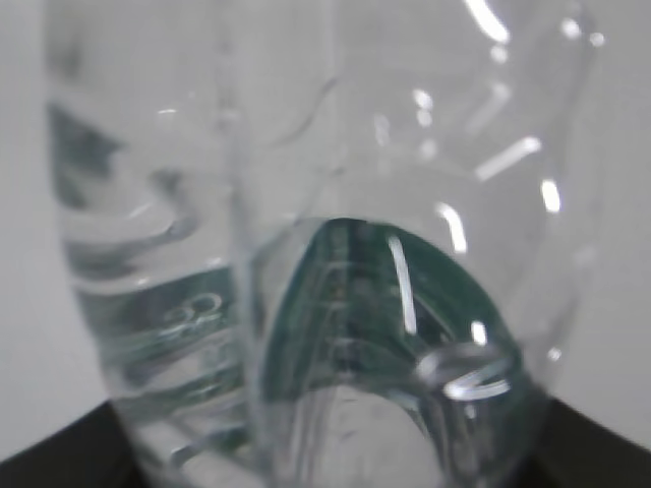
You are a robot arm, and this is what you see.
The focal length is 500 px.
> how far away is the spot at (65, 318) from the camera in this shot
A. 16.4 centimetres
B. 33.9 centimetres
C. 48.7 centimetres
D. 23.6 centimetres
B
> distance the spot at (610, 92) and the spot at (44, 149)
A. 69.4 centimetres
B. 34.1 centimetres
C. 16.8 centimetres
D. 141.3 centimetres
B
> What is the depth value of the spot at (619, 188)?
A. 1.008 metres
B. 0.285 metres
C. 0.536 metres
B
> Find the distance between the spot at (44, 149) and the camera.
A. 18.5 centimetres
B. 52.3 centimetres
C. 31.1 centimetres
C
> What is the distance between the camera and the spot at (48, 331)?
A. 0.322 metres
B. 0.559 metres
A
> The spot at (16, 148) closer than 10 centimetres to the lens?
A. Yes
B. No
B
